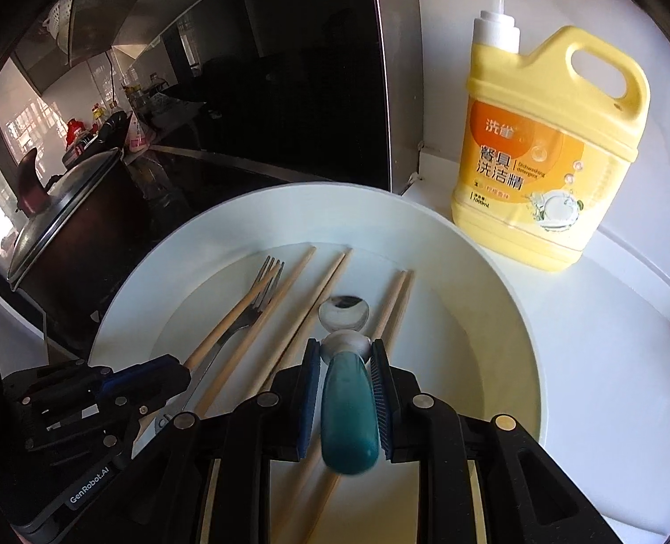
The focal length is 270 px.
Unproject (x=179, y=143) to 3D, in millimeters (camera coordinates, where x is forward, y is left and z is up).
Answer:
(531, 379, 317)

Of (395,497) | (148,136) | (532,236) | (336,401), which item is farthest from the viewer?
(148,136)

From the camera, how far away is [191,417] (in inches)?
2.56

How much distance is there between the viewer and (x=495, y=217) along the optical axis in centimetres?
19.7

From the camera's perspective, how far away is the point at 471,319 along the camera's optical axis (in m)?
0.156

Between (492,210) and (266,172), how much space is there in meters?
0.304

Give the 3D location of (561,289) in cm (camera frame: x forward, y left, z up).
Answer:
(19.3, -21.5, -1.4)

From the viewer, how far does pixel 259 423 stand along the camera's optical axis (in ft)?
0.214

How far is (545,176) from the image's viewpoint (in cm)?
14.2

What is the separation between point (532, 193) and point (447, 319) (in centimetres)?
11.7

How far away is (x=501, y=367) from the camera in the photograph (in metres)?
0.125

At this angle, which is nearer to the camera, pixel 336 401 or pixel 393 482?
pixel 336 401

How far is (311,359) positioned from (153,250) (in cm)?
17.0

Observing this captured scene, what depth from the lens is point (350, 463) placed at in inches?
2.60

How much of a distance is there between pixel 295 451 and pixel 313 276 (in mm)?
158

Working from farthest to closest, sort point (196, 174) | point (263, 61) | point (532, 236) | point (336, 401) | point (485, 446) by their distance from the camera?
point (196, 174), point (263, 61), point (532, 236), point (336, 401), point (485, 446)

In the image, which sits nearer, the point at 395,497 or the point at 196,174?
the point at 395,497

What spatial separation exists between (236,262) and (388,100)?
0.648 feet

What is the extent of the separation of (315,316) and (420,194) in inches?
7.58

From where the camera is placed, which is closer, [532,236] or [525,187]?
[525,187]

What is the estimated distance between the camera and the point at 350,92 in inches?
8.17

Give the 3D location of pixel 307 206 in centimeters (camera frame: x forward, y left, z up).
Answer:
(20.9, 2.2, 5.1)

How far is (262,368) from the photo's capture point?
17.3cm
